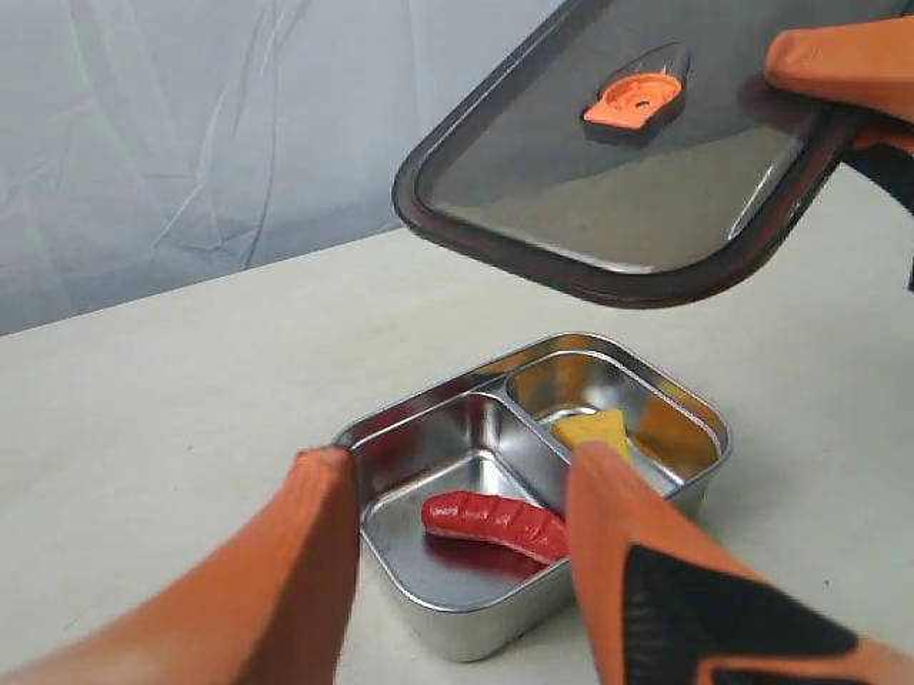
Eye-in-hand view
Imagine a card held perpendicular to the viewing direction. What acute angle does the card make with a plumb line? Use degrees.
36 deg

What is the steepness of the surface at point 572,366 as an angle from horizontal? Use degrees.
72 deg

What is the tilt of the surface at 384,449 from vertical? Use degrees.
6 deg

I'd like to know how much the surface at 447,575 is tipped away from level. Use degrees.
3 deg

